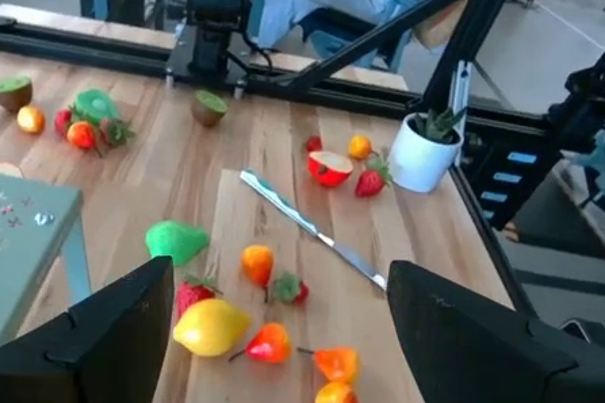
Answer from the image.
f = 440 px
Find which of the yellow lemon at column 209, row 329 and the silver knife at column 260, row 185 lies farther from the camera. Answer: the silver knife
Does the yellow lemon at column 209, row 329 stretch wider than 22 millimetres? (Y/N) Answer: Y
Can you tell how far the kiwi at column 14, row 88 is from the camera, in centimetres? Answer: about 53.5 centimetres
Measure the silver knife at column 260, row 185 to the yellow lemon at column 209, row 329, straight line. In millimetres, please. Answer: about 218 millimetres
